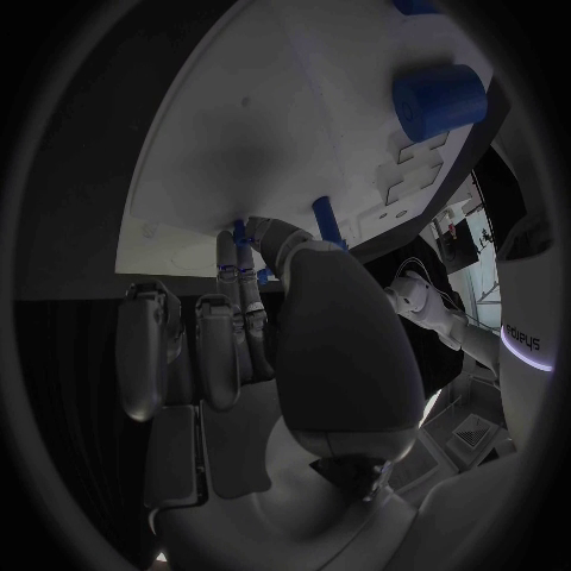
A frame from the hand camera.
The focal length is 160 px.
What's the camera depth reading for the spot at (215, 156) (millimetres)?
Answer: 66 mm.
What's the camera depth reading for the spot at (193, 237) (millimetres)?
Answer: 136 mm.
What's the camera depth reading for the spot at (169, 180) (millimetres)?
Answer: 65 mm.
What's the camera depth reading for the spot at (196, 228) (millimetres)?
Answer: 108 mm.
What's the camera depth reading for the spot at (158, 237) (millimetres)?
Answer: 114 mm.
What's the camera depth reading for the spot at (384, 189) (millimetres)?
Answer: 126 mm.
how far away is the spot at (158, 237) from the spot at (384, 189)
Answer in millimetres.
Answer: 211 mm.
